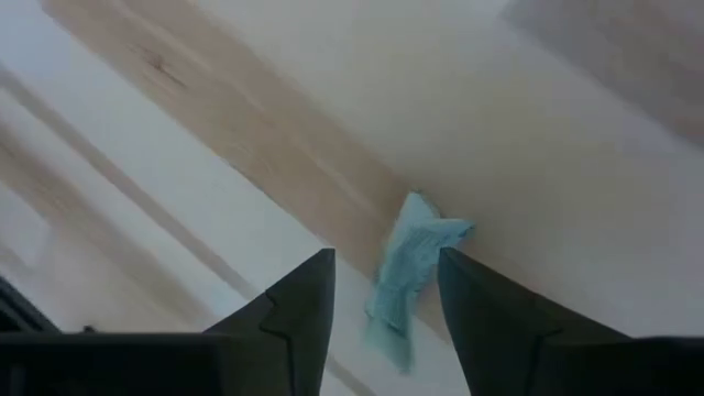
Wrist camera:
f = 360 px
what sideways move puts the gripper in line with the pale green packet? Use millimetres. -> That's 8 millimeters to the right.
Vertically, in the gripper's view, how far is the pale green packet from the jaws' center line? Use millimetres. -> Shift 6 millimeters down to line up.
